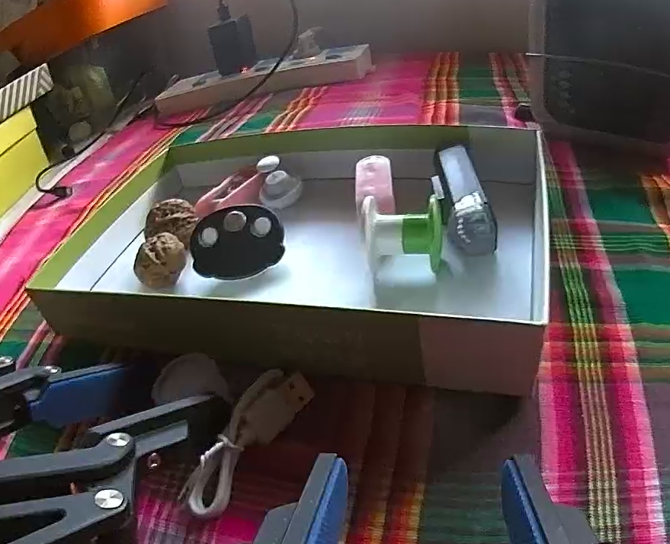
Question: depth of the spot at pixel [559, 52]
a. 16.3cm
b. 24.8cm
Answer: b.

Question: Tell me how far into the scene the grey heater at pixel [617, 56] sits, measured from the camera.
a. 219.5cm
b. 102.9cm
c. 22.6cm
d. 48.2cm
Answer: c.

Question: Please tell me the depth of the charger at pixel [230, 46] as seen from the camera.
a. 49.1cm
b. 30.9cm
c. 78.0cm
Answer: a.

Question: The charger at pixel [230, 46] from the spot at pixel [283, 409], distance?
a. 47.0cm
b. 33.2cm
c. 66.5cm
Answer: a.

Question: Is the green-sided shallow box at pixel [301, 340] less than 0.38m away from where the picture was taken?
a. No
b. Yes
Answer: b.

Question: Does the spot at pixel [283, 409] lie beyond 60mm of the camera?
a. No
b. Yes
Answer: b.

